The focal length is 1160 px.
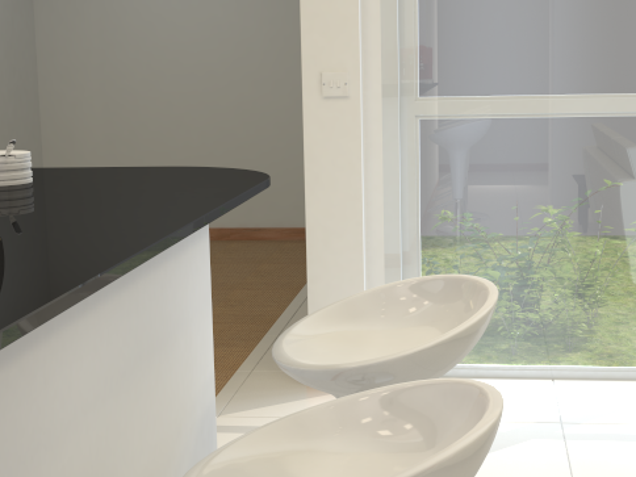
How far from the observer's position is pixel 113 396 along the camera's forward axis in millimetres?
1770

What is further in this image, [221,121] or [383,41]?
[221,121]

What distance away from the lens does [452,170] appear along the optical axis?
5.18m

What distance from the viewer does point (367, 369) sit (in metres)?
2.07

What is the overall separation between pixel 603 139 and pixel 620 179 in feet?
0.62

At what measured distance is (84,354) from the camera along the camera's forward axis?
5.40 feet

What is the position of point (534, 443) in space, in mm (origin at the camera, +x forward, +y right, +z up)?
(4389, 817, -774)

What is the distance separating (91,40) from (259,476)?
829cm

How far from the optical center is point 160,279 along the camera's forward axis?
2.03 m

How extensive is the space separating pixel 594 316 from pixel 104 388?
380 cm

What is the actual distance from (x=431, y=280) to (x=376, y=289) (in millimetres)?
123

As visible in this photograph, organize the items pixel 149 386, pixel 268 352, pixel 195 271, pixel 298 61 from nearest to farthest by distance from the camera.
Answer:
pixel 149 386 → pixel 195 271 → pixel 268 352 → pixel 298 61

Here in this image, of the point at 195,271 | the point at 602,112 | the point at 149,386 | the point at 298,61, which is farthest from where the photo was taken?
the point at 298,61

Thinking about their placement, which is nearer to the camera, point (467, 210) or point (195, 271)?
point (195, 271)

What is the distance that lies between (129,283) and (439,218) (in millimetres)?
3484

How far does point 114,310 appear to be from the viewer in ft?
5.83

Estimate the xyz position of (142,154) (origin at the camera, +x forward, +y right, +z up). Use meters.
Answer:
(9.56, -1.44, 0.69)

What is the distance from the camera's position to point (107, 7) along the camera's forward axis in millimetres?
9408

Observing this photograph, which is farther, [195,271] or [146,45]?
[146,45]

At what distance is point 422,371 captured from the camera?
210 centimetres

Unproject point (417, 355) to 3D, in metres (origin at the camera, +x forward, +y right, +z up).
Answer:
(2.06, 0.18, -0.21)

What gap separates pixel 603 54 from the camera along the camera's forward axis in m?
5.01

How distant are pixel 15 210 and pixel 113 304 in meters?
0.35
